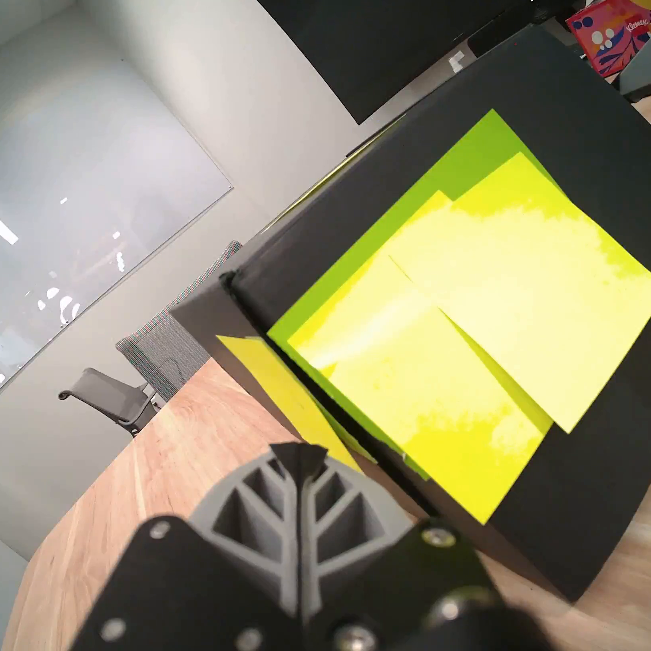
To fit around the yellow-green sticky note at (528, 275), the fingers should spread 7 centimetres.
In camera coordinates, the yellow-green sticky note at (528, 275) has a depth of 12 centimetres.
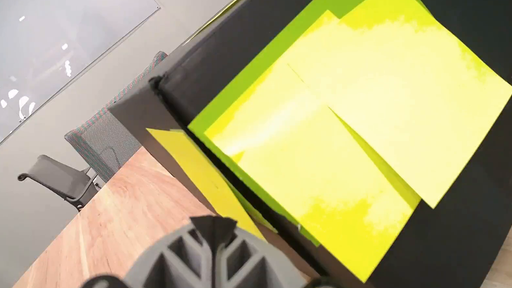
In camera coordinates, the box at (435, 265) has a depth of 11 centimetres.
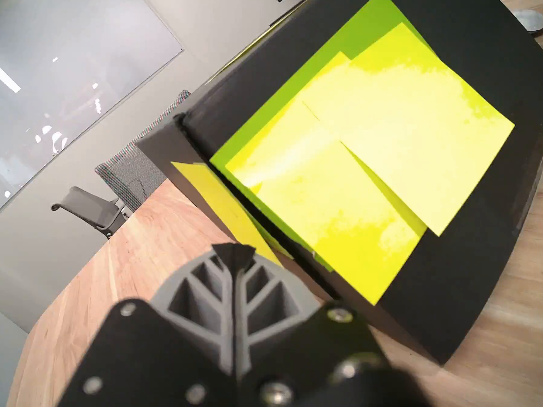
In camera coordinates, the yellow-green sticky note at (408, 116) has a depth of 12 centimetres.
